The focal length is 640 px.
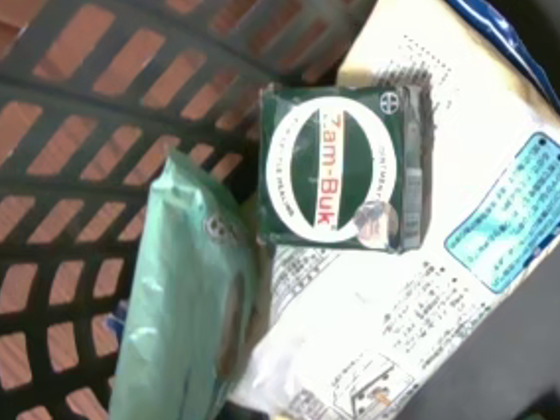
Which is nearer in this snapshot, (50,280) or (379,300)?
(379,300)

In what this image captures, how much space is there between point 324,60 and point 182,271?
10.6cm

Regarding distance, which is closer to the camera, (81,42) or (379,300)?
(81,42)

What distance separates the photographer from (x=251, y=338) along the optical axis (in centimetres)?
28.1

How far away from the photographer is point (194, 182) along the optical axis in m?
0.260

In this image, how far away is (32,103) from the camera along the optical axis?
0.201m

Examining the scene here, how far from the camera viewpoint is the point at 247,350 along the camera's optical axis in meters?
0.280

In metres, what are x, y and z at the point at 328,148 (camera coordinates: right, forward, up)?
(0.019, 0.251, 0.024)

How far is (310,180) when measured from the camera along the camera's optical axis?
0.255 meters

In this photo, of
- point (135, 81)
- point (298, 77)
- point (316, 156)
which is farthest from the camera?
point (298, 77)

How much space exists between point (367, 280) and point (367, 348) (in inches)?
1.08

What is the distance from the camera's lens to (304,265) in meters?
0.274

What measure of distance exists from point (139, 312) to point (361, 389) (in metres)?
0.094

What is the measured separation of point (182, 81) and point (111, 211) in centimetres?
6.6

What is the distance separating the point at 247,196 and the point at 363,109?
0.078 m

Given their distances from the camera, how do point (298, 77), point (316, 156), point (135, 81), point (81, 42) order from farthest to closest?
point (298, 77)
point (316, 156)
point (135, 81)
point (81, 42)

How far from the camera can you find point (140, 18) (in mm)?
200

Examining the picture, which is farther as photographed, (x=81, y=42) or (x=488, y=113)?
(x=488, y=113)

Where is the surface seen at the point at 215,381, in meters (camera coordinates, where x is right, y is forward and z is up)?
(-0.024, 0.254, -0.066)

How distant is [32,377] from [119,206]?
2.93 inches

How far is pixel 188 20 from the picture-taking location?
212mm

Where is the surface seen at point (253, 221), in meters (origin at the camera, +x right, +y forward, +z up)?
(-0.010, 0.282, -0.005)

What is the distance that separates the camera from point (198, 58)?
9.06 inches
